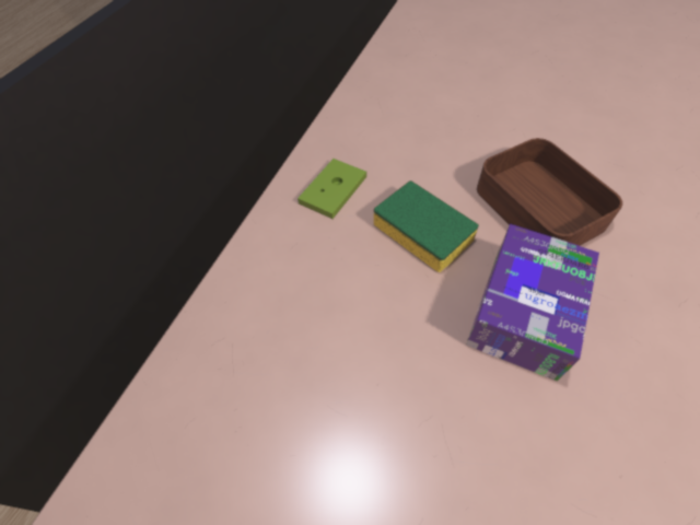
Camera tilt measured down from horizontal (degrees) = 55
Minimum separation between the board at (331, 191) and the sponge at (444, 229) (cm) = 4.4
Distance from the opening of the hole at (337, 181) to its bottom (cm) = 0.8
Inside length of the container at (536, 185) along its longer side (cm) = 12.9
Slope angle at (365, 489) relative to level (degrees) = 0
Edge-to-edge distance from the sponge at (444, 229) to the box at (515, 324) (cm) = 2.9
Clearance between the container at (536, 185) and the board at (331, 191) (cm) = 13.5
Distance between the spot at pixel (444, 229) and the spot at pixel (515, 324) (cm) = 13.5
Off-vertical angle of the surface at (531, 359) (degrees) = 0
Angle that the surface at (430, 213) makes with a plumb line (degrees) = 90
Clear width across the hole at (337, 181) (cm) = 1.4
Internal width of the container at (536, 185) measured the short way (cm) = 9.6
